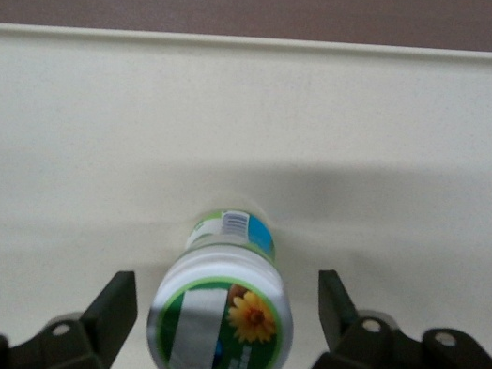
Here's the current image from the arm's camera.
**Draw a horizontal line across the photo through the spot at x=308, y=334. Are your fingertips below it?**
Nope

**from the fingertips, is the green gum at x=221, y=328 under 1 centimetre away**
Nope

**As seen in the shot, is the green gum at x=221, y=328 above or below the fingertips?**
Below

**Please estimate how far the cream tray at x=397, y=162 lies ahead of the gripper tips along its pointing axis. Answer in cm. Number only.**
6.1

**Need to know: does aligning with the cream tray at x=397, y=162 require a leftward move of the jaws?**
Nope

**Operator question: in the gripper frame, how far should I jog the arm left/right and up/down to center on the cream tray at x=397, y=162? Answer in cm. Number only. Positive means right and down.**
9.4, -4.0

